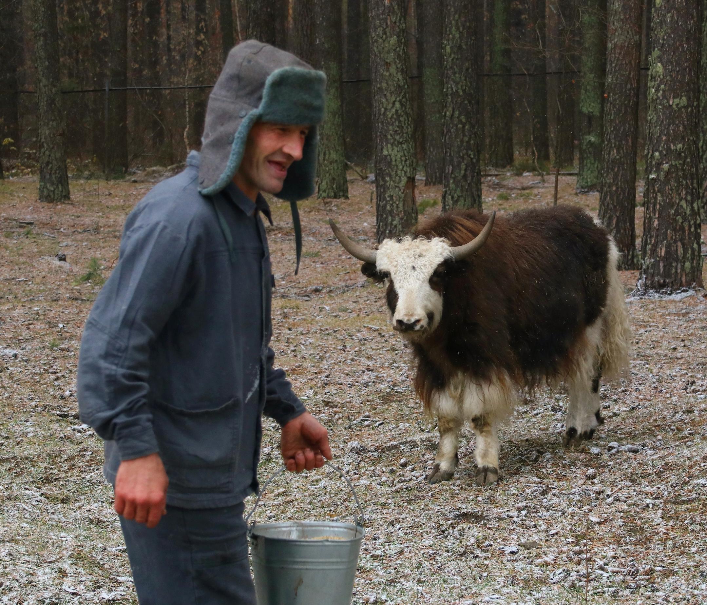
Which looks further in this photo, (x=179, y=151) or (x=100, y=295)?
(x=179, y=151)

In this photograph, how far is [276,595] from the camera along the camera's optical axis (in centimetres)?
277

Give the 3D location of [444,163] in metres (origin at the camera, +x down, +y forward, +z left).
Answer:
(-2.24, 14.84, -1.45)

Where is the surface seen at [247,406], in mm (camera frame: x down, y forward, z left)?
(301, 2668, 307)

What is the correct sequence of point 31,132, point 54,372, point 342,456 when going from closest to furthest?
point 342,456
point 54,372
point 31,132

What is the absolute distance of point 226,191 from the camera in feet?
8.41

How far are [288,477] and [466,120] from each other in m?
9.73

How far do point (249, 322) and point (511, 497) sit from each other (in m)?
3.49

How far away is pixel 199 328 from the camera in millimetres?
2477

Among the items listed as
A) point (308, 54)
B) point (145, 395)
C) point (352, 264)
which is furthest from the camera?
point (308, 54)

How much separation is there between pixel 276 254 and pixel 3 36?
15.5 metres

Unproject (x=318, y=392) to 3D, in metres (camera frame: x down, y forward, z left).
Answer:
(0.80, 8.26, 0.31)

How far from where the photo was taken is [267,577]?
9.09 feet

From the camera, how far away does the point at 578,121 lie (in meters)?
30.9

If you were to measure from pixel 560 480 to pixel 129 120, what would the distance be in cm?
2998

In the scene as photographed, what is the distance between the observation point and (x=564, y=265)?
22.2 feet

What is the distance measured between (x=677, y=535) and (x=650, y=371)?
378 cm

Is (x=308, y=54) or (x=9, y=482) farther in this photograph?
(x=308, y=54)

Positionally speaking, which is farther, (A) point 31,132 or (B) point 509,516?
(A) point 31,132

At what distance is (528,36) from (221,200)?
31011 millimetres

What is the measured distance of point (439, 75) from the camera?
920 inches

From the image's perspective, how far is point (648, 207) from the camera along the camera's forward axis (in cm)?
1104

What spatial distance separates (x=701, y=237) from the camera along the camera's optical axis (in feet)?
45.7
